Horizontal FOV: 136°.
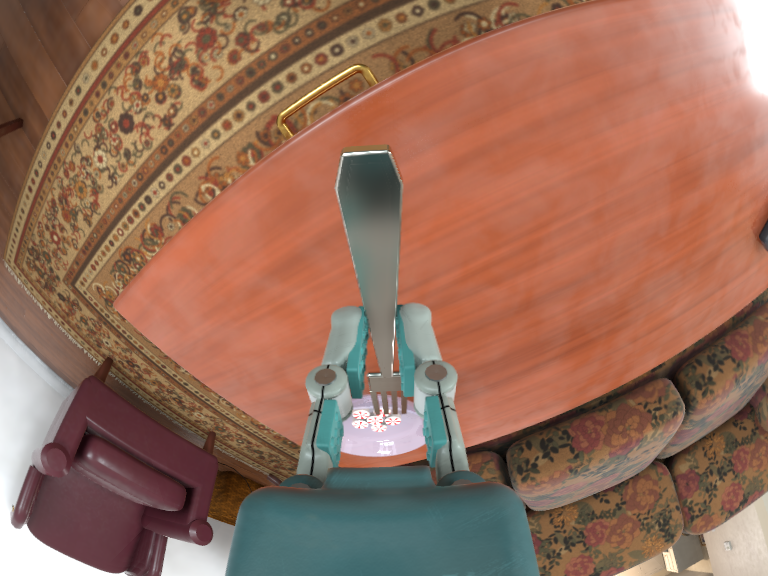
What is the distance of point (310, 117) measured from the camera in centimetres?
53.8

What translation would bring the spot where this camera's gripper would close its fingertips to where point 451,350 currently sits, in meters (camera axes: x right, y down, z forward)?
(0.068, 0.044, 0.197)

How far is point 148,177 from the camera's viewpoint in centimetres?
57.8

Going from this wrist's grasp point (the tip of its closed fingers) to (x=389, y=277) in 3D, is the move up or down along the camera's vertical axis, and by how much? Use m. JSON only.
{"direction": "up", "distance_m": 0.022}

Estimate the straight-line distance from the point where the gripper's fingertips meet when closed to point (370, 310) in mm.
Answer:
11

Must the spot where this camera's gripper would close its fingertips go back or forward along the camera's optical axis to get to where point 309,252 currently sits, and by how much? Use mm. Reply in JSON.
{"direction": "forward", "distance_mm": 123}

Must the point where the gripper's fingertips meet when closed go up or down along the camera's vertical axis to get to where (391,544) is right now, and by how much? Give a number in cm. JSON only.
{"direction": "down", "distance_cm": 2.4}

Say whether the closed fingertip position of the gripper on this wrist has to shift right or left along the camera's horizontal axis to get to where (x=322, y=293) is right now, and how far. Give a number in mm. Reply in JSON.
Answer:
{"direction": "left", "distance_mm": 50}

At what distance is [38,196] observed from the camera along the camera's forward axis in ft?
1.794

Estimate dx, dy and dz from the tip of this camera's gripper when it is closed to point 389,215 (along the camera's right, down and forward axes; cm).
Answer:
(0.2, -3.9, -3.1)

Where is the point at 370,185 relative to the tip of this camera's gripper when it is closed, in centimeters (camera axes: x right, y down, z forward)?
(-0.3, -4.5, -3.9)

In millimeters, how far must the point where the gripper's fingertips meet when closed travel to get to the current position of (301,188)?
137

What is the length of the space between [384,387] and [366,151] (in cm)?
13.4

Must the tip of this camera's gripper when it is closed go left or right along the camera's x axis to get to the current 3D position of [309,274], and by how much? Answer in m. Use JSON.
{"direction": "left", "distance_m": 0.059}

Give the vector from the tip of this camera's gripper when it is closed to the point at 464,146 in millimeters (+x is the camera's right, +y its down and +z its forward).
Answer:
(53, -111, 74)

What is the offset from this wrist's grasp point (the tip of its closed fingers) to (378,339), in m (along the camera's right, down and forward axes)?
(-0.002, 0.003, 0.016)

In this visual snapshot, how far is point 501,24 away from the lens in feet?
1.383

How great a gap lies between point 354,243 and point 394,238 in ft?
0.039

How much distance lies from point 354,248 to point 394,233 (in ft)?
0.043

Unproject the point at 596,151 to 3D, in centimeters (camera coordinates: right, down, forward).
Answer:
(15.7, -10.1, 18.8)
